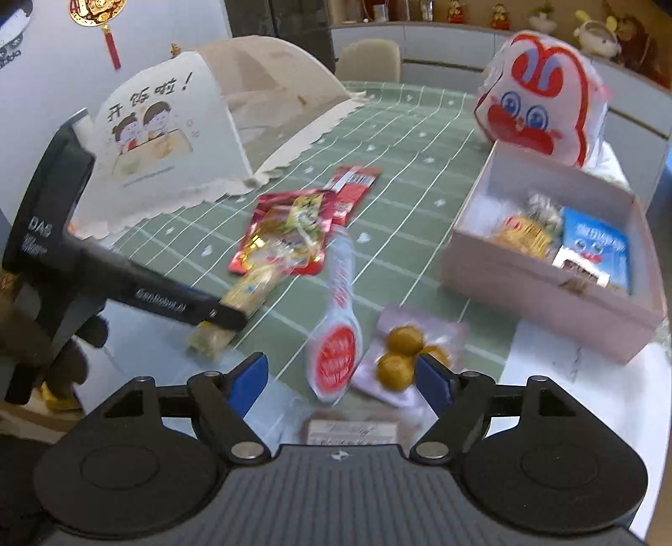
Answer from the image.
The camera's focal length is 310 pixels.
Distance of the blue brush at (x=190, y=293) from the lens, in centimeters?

I don't see the blue brush anywhere in the frame.

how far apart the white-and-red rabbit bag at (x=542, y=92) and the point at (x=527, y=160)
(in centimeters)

The distance is about 11.9 centimeters.

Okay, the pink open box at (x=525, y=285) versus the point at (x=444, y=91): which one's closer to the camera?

The pink open box at (x=525, y=285) is closer to the camera.

